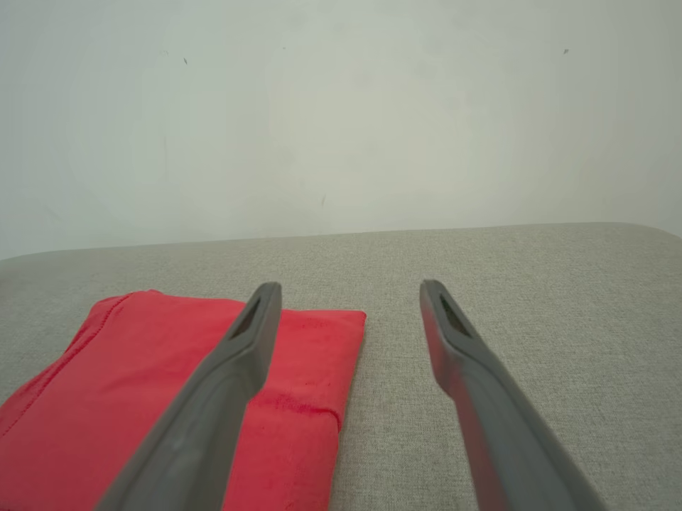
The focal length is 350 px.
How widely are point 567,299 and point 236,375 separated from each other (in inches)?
11.81

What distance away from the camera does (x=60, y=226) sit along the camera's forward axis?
76.9 centimetres

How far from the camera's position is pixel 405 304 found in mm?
303

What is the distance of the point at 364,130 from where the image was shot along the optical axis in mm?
579

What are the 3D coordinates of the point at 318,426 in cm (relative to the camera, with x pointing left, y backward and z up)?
(1.3, -20.2, -10.2)

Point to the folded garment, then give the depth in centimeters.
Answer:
(86, 397), 22.7 centimeters

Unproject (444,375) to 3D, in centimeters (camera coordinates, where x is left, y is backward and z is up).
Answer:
(-2.6, -8.5, -3.0)

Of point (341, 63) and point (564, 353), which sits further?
point (341, 63)

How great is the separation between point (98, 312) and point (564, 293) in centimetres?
39.5

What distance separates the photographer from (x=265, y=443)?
0.195 metres

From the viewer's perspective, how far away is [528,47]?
1.615ft

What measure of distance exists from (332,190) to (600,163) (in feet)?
1.437

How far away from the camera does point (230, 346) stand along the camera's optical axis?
84 millimetres

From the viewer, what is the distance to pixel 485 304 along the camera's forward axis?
0.954ft

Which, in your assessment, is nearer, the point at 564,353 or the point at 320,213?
the point at 564,353

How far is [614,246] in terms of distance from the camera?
14.36 inches

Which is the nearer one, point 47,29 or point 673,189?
point 673,189

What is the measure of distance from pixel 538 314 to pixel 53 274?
0.575 metres
